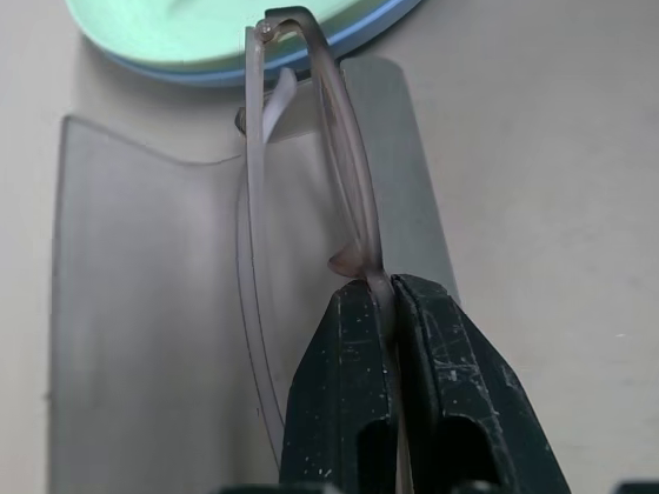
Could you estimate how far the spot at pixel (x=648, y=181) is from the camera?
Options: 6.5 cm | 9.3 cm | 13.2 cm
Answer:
13.2 cm
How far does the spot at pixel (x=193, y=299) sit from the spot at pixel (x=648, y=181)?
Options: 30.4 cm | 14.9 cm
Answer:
14.9 cm
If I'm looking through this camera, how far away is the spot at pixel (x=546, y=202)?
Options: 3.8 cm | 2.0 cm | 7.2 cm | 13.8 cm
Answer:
13.8 cm
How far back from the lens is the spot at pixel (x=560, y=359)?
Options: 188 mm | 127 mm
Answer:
127 mm
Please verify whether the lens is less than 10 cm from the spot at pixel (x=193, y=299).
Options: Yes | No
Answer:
No
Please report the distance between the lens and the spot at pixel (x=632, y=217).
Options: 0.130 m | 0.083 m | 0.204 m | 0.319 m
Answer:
0.130 m
